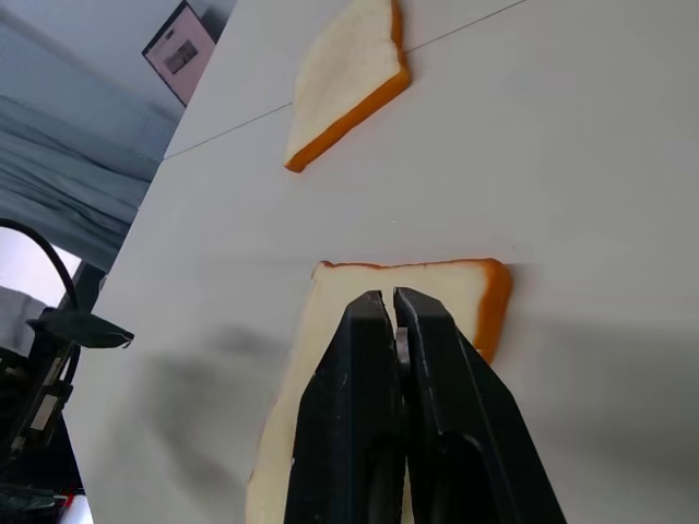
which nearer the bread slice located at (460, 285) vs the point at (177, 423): The bread slice located at (460, 285)
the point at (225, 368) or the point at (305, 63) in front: The point at (225, 368)
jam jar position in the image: Not in frame
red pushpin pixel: Not in view
